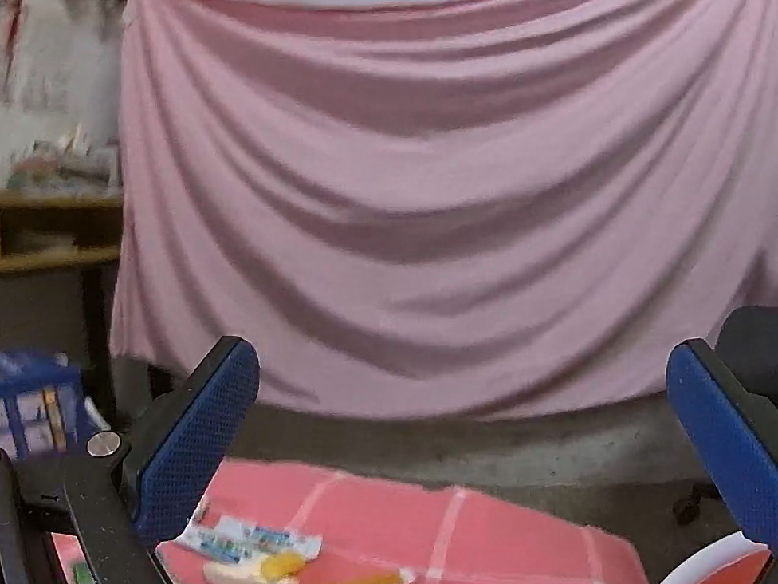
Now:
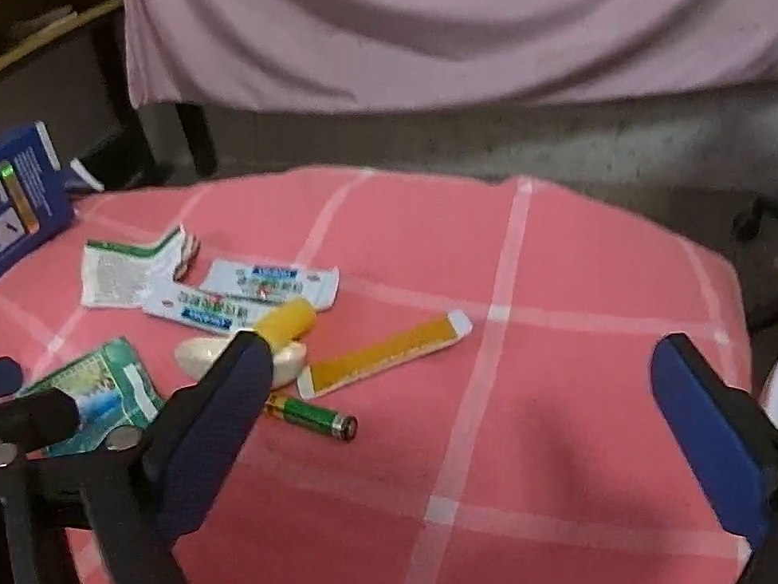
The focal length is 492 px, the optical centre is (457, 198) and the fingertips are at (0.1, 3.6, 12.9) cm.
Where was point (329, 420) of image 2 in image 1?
out of view
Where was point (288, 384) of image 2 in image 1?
out of view
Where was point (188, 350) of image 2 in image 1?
[211, 569]
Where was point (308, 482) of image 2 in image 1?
out of view
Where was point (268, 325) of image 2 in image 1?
[267, 565]
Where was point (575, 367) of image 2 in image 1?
out of view
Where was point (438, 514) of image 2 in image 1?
out of view
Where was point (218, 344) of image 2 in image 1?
[235, 569]
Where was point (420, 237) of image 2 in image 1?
[380, 523]
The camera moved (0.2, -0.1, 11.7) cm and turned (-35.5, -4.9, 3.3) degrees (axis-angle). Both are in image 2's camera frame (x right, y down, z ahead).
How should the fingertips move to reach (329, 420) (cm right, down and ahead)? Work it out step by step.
Match in image 1: out of view, so can't triangulate
Estimated depth ≈ 15.7 cm
Right of the camera ≈ -4.5 cm
Down from the camera ≈ 7.9 cm
From the fingertips = (right, down, depth) − fingertips = (-4.5, 7.9, 15.7) − (0.1, 3.6, 12.9) = (-4.6, 4.3, 2.8) cm
Between the fingers? no
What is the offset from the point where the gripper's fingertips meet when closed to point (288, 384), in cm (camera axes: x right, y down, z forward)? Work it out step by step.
Match in image 1: out of view, so can't triangulate
Estimated depth ≈ 18.0 cm
Right of the camera ≈ -6.8 cm
Down from the camera ≈ 7.5 cm
From the fingertips = (right, down, depth) − fingertips = (-6.8, 7.5, 18.0) − (0.1, 3.6, 12.9) = (-6.9, 3.9, 5.1) cm
Between the fingers? no
